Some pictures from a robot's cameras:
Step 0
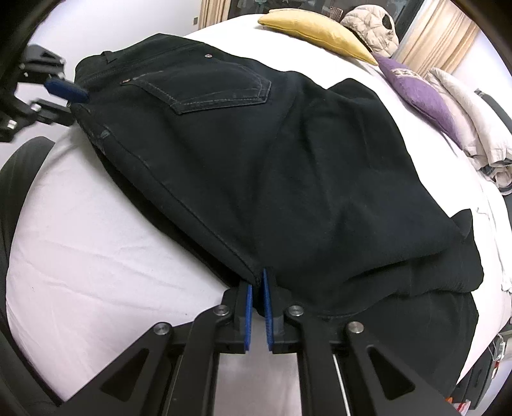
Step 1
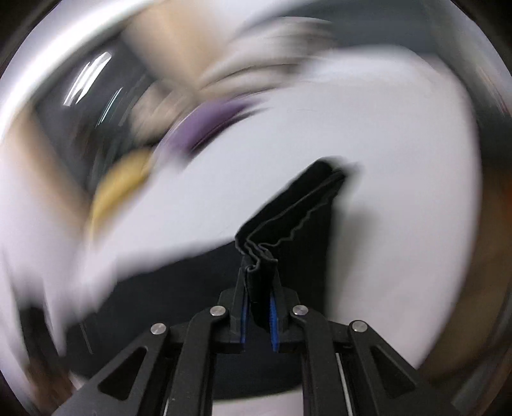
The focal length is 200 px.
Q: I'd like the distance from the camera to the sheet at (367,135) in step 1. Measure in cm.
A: 28.8 cm
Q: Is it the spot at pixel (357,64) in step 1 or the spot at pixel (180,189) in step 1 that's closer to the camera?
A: the spot at pixel (180,189) in step 1
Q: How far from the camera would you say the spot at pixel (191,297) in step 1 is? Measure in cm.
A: 19.7 cm
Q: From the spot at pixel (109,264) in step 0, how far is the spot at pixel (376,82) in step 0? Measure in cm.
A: 69.1 cm
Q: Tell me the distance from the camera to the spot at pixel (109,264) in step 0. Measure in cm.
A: 8.2 cm
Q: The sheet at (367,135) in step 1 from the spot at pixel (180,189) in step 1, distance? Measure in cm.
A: 41.1 cm
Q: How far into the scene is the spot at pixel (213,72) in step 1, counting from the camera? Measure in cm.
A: 135.3 cm
